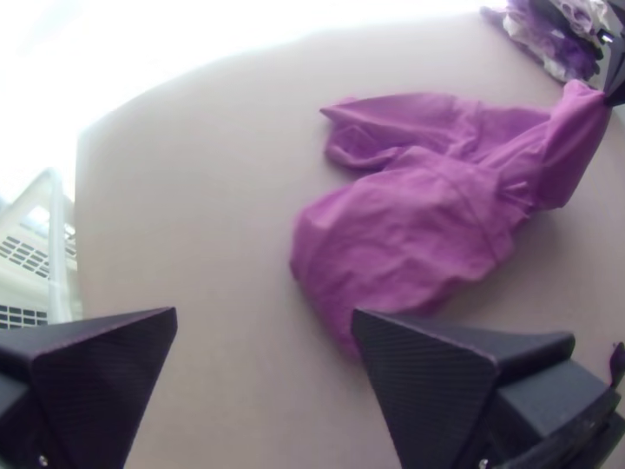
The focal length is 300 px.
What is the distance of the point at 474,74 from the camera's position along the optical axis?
1.366 feet

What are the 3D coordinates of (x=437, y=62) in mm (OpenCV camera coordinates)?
(227, -291, 426)

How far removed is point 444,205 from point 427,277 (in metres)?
0.06

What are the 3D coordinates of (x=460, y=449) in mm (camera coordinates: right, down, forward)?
(37, 48, 49)

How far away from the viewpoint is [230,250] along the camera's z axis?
11.78 inches

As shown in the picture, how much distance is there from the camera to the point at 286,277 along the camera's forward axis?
0.29 metres

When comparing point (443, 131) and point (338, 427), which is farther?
point (443, 131)

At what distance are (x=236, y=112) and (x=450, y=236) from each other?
31.4 cm

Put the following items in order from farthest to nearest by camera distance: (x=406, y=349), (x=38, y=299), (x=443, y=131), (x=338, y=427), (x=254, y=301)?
(x=38, y=299)
(x=443, y=131)
(x=254, y=301)
(x=338, y=427)
(x=406, y=349)

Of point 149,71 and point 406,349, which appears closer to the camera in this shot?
point 406,349

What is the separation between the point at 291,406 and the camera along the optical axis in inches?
9.30

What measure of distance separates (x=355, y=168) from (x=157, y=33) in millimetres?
501

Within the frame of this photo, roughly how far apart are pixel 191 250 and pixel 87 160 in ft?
0.91

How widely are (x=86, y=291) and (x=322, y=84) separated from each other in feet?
1.40

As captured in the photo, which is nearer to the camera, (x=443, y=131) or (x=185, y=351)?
(x=185, y=351)

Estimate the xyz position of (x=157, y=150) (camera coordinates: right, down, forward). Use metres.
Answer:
(-0.211, -0.119, 0.364)

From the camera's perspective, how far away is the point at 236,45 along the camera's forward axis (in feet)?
1.54

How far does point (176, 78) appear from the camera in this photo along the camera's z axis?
435mm

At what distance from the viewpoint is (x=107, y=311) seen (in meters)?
0.27

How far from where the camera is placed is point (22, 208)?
336 millimetres

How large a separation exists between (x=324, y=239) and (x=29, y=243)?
588 millimetres

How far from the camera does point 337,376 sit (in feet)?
0.81

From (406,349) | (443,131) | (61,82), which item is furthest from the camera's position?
(61,82)
